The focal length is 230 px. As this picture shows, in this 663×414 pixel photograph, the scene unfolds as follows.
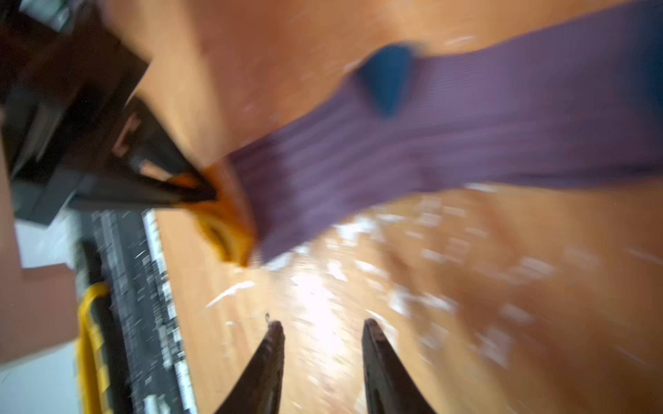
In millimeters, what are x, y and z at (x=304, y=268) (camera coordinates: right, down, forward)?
(-15, 49, 179)

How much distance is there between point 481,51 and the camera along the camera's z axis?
0.154m

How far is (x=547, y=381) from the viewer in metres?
0.127

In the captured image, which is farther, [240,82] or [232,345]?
[240,82]

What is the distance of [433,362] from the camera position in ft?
0.475

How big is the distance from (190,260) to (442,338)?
0.213m

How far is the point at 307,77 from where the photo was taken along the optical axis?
0.195 m

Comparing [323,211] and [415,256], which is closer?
[415,256]

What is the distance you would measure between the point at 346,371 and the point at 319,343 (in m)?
0.025

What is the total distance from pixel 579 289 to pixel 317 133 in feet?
0.600

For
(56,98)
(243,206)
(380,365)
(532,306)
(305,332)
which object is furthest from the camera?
(243,206)

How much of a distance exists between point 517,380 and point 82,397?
0.360 meters

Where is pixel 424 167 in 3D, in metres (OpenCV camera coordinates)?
(0.068, -0.021, 0.157)

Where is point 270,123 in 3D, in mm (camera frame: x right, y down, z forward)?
(-47, -63, 203)

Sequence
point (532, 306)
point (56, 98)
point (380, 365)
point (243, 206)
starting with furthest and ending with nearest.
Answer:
point (243, 206) → point (532, 306) → point (56, 98) → point (380, 365)

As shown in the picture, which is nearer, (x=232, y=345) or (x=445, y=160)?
(x=445, y=160)

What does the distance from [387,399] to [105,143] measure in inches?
6.13

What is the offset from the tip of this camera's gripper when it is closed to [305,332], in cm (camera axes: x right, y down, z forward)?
(-1.3, 4.2, 8.0)

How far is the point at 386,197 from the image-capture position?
0.163 meters

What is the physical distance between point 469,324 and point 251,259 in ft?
0.527

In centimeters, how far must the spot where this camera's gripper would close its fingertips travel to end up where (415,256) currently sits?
8.7

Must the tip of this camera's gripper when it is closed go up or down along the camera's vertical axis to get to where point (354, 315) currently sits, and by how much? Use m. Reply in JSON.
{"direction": "down", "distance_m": 0.025}

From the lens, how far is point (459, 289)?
144 millimetres

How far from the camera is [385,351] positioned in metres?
0.075

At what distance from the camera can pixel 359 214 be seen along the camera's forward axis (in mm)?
168

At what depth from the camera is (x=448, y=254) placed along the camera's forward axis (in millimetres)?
148

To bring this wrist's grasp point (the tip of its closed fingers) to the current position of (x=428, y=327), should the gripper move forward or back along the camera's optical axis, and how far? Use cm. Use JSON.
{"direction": "forward", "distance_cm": 5.3}
